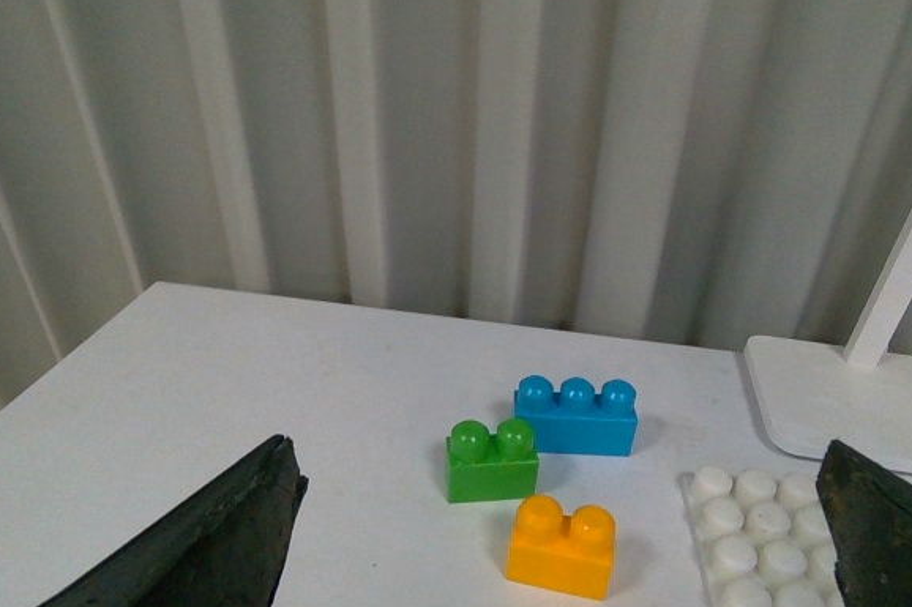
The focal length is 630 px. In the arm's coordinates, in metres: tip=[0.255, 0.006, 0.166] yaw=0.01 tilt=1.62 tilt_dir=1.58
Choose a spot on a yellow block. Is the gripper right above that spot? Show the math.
Yellow block: at (560, 547)
Spot straight below the gripper: below the image
Error right in the image ≈ 0.039 m
Error up in the image ≈ 0.202 m
Image right, in the arm's axes = (cos(yaw), sin(yaw)) = (cos(0.01), sin(0.01)) = (1.000, 0.010)
Image up, in the arm's axes = (-sin(yaw), cos(yaw)) = (-0.010, 1.000)
Move = error right * image right + error up * image up = 0.039 * (1.000, 0.010) + 0.202 * (-0.010, 1.000) = (0.037, 0.202) m
Target = tip + move = (0.255, 0.006) + (0.037, 0.202) = (0.292, 0.208) m
Distance to move = sqrt(0.037^2 + 0.202^2) = 0.205 m
Lined up (within 0.02 m)? 0.205 >= 0.02, so no
